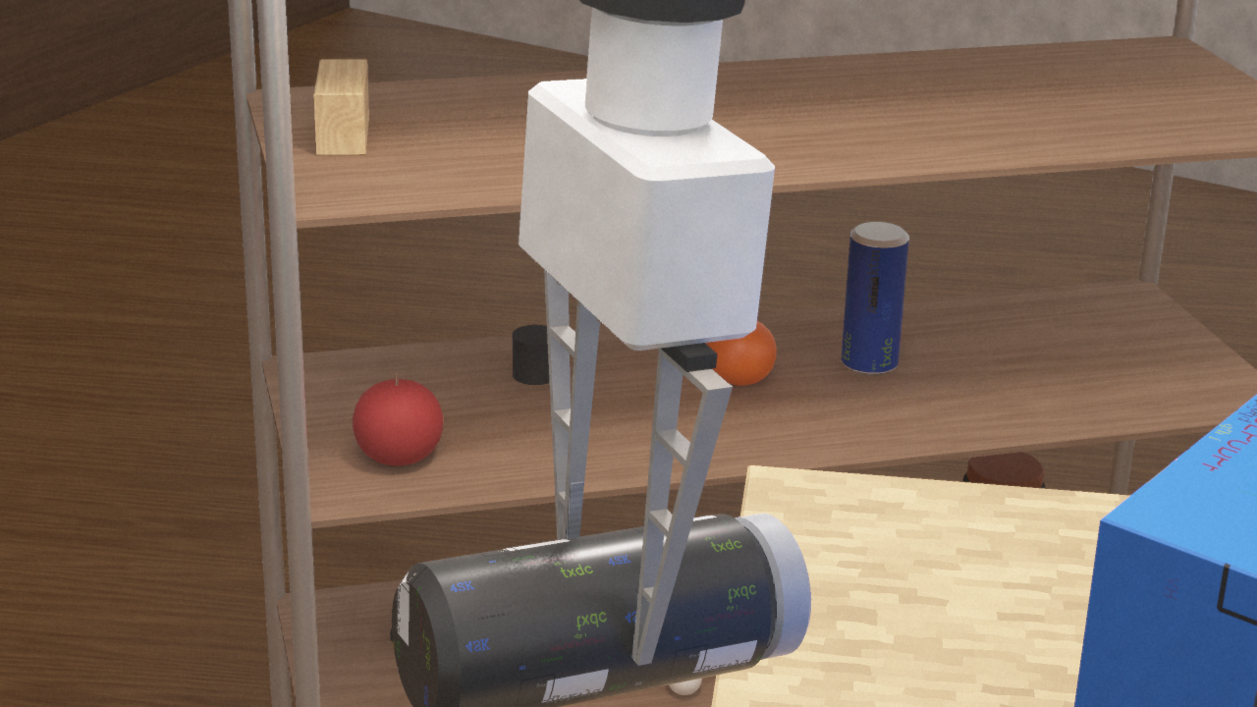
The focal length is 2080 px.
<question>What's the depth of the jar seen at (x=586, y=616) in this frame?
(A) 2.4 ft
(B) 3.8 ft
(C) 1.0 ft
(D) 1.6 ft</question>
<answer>(A)</answer>
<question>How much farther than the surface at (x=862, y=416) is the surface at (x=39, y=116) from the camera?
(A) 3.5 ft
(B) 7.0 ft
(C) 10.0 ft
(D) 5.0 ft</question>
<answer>(B)</answer>
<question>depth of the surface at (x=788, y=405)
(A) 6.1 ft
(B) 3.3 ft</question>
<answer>(A)</answer>
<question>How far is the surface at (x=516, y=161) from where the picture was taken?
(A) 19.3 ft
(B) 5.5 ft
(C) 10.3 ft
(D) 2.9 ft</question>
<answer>(B)</answer>
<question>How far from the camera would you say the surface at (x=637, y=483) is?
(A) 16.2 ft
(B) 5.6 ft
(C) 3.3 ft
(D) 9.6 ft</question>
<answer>(B)</answer>
